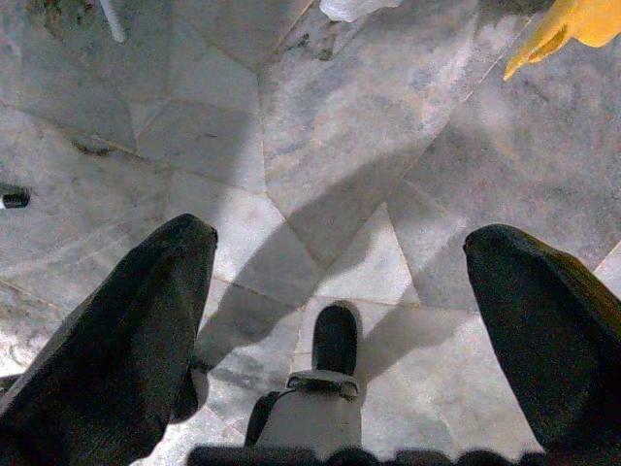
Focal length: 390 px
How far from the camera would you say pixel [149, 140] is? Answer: About 69.2 cm
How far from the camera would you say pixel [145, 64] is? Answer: About 70.4 cm
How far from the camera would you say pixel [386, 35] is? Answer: About 65.3 cm
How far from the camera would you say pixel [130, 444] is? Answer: About 6.5 cm
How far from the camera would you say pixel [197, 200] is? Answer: About 67.5 cm
